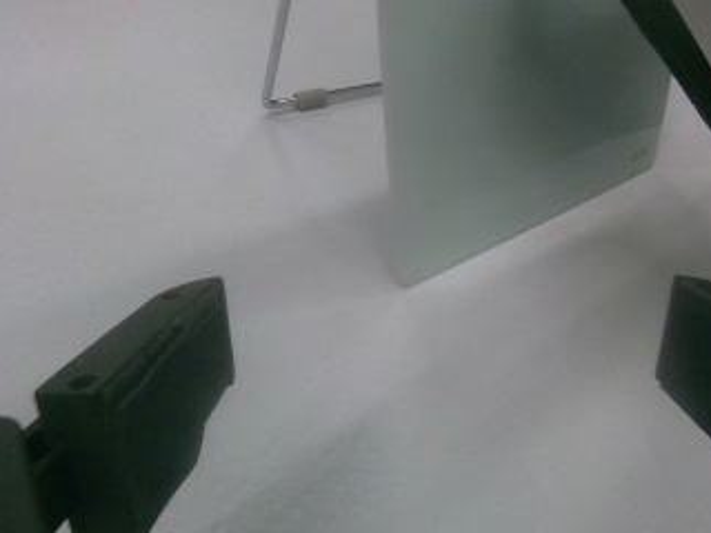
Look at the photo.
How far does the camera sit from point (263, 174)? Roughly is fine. Approximately 0.24 m
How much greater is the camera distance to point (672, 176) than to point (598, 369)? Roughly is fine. Approximately 0.11 m
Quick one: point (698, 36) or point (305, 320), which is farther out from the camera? Point (305, 320)
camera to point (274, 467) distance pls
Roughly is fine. Approximately 0.14 m
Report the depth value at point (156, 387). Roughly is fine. Approximately 0.07 m
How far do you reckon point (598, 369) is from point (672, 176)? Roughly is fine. Approximately 0.19 m
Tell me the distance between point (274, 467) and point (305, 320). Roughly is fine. Approximately 0.06 m
